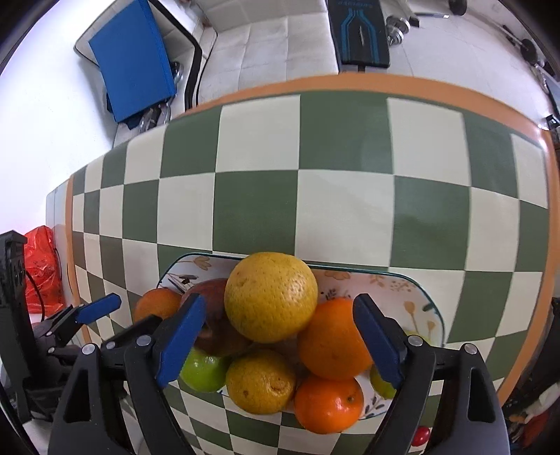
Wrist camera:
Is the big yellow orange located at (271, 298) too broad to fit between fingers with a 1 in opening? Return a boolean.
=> True
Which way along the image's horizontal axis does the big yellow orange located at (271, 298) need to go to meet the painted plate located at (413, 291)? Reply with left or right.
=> right
